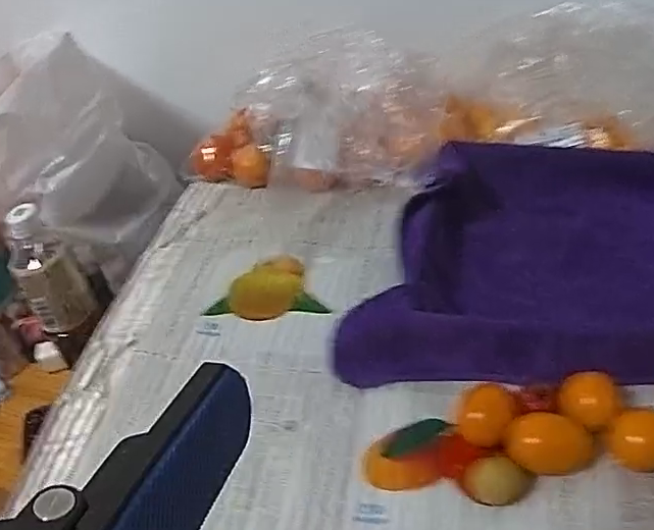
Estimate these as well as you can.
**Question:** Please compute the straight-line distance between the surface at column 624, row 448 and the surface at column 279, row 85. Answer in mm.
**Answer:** 389 millimeters.

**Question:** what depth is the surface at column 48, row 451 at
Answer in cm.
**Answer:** 34.7 centimeters.

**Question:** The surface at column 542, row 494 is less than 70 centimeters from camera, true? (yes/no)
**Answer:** Yes.

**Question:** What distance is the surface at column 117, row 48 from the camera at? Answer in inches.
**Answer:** 26.0 inches.

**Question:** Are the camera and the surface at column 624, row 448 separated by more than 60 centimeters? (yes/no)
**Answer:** No.

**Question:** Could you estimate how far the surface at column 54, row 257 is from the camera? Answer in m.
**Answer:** 0.520 meters.

